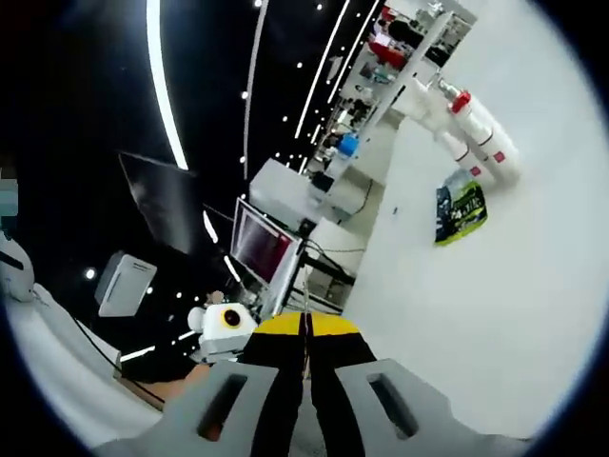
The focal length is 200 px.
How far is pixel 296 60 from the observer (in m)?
3.121

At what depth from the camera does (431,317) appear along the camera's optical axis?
21.3 centimetres

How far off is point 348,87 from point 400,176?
5359mm

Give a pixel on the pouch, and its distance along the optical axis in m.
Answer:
(461,210), 0.249 m

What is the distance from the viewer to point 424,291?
25.7cm

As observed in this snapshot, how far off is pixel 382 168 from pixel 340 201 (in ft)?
4.119

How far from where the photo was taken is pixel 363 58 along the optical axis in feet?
12.126

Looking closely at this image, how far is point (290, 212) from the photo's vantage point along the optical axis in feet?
15.358

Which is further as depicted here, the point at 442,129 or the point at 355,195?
the point at 355,195

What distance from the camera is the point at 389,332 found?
0.279 metres

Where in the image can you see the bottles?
(475, 138)

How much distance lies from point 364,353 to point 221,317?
0.653 feet

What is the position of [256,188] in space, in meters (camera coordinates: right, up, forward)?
(-1.175, 0.860, 4.576)

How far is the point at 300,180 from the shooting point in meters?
4.818

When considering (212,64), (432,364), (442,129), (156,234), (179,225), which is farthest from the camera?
(212,64)

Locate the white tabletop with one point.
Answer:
(475, 314)

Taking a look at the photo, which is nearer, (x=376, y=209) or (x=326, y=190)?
(x=376, y=209)

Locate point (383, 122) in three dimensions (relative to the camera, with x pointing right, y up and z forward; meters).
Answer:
(1.080, 1.445, 2.432)

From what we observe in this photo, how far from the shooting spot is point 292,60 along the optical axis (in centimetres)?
302.5

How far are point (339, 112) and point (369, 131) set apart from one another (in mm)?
3245
